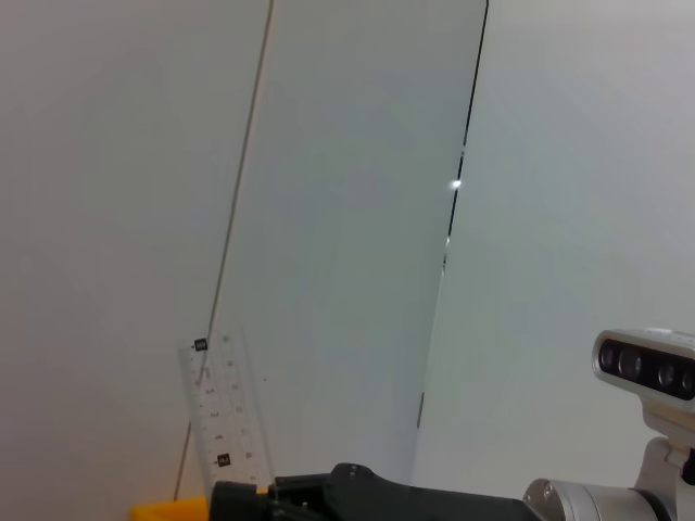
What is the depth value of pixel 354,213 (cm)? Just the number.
64.4
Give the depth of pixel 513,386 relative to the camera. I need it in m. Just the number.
0.779
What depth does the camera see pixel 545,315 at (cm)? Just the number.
77.0
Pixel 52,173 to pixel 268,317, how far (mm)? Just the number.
226
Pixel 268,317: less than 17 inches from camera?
nope
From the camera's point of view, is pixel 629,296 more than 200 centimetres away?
nope
